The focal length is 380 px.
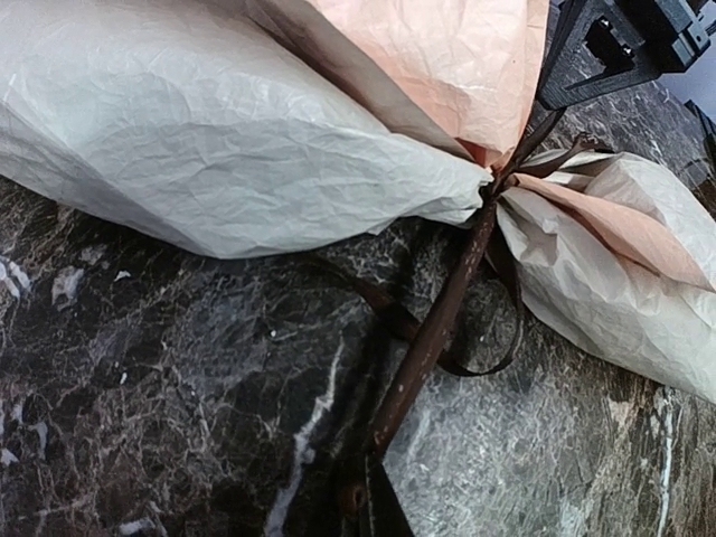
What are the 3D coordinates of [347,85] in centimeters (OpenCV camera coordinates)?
(0.0, -4.7, 9.0)

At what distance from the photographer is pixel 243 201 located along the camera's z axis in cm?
9.0

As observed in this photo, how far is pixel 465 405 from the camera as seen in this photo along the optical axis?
11.9 cm

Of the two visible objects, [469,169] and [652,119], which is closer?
[469,169]

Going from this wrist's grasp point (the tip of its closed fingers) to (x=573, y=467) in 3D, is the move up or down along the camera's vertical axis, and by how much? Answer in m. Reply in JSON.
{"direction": "down", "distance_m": 0.020}

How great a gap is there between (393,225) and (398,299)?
1.21 inches

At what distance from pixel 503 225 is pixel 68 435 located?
0.156 meters

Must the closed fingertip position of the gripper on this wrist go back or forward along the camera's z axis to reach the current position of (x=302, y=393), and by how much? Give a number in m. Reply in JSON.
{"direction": "forward", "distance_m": 0.019}

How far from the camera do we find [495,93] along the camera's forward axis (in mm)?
93

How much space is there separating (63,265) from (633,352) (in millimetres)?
211

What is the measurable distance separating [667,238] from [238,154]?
4.92 inches

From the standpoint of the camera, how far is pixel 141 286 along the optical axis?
0.379 feet

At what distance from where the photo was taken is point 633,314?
0.102 meters

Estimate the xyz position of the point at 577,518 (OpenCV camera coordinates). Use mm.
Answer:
(86, 93, 105)

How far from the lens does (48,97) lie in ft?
0.210

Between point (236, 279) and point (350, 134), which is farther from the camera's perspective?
point (236, 279)

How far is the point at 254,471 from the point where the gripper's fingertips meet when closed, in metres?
0.030

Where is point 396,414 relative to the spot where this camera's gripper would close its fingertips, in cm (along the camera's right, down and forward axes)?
(1.1, -1.4, 0.9)

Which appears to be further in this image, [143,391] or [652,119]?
[652,119]

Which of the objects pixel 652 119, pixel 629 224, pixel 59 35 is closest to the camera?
pixel 59 35

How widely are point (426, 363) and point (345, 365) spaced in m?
0.026

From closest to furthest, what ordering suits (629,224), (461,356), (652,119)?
1. (629,224)
2. (461,356)
3. (652,119)

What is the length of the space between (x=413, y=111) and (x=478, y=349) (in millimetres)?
84

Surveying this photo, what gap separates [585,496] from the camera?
0.110 metres

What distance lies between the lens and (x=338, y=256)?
13.6 centimetres

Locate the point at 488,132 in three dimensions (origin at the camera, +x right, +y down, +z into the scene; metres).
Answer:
(0.040, -0.039, 0.099)

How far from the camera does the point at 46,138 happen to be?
0.227ft
